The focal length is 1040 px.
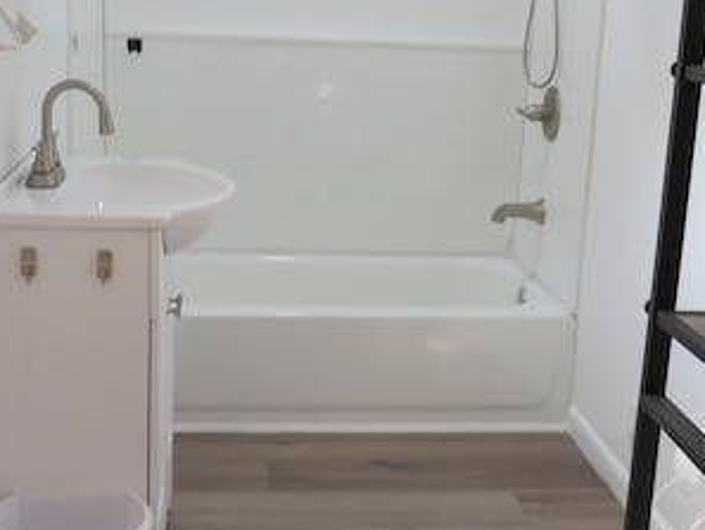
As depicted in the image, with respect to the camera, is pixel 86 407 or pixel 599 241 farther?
pixel 599 241

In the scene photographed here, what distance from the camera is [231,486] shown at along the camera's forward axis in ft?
9.72

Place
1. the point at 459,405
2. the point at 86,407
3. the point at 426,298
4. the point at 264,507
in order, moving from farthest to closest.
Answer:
the point at 426,298, the point at 459,405, the point at 264,507, the point at 86,407

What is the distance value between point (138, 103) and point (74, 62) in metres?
0.69

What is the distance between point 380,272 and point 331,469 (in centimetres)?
107

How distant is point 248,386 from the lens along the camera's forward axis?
328cm

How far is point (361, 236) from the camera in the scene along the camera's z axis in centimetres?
407

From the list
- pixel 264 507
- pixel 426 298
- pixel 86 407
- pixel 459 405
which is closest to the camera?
pixel 86 407

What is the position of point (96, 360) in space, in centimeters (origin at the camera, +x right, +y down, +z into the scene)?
(-52, 19, 214)

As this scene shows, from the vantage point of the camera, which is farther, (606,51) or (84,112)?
(84,112)

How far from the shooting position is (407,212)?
159 inches

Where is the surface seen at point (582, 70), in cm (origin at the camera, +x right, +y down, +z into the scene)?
(74, -63, 329)

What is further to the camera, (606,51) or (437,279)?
(437,279)

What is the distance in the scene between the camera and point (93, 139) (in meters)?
3.78

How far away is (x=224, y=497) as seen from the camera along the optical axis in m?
2.89

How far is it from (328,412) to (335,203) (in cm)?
99

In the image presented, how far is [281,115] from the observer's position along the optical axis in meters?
3.93

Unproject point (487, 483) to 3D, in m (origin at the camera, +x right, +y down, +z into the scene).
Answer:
(0.39, 0.63, 3.05)

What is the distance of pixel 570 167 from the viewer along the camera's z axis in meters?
3.40

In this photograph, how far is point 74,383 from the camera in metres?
2.15

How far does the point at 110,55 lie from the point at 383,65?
1.02 m

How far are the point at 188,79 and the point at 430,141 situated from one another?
95 cm

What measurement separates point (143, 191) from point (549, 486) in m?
1.45
